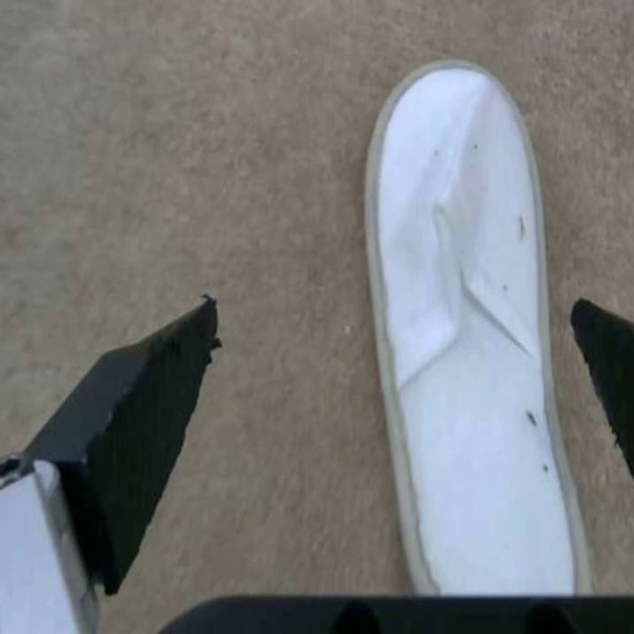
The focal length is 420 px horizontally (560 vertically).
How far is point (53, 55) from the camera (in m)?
0.303
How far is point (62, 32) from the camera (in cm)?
31.1
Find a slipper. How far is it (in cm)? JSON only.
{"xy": [456, 252], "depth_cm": 22.4}
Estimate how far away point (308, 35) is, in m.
0.319
